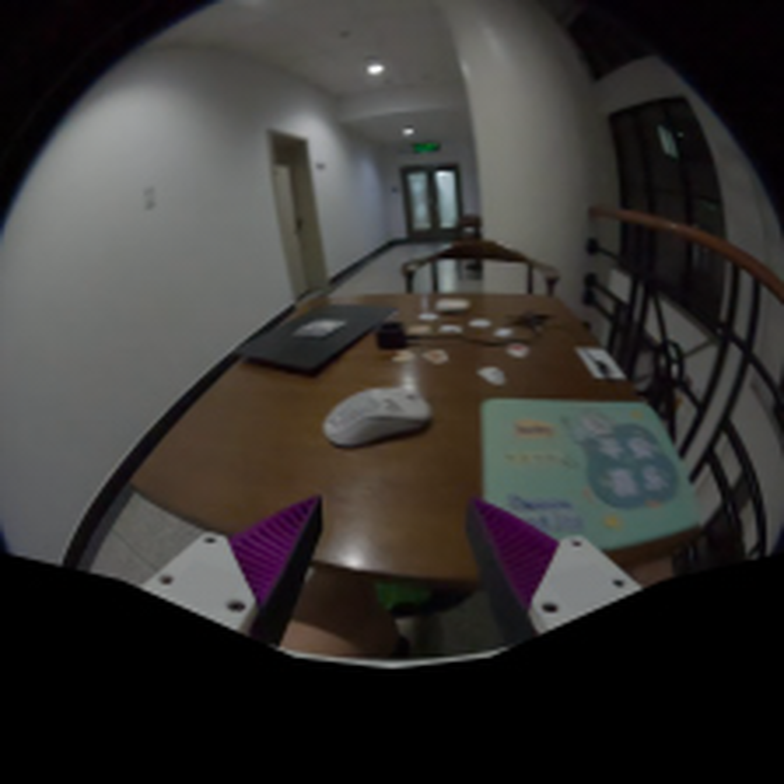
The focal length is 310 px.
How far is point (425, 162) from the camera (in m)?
5.647
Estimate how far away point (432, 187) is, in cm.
597.5
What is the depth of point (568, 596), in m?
0.064
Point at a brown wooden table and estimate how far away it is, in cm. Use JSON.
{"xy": [281, 439], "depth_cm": 35.7}
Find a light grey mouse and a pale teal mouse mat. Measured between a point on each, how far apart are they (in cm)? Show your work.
Light grey mouse: at (372, 418), depth ≈ 33.7 cm
Pale teal mouse mat: at (586, 463), depth ≈ 26.8 cm
Difference across the image ≈ 23.0 cm
Depth difference = 33.7 − 26.8 = 6.9 cm
Distance = √(difference across the image² + depth difference²) = √(23.0² + 6.9²) = 24.0 cm
